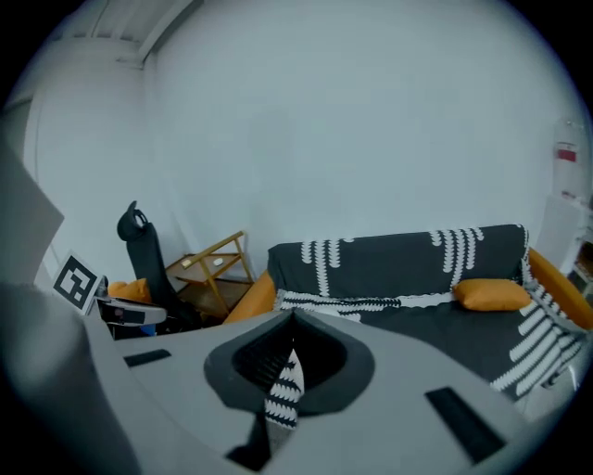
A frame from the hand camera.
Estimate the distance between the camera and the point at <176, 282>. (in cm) Roughly 85.5 cm.
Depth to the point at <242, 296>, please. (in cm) 73.0 cm or so.
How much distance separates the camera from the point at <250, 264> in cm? It's 88.7 cm away.
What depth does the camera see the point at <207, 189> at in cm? Approximately 75.4 cm.
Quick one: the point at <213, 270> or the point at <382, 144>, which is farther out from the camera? The point at <213, 270> is further.
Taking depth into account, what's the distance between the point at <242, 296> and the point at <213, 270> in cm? Around 22.1 cm.
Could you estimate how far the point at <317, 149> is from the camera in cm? About 50.4 cm.
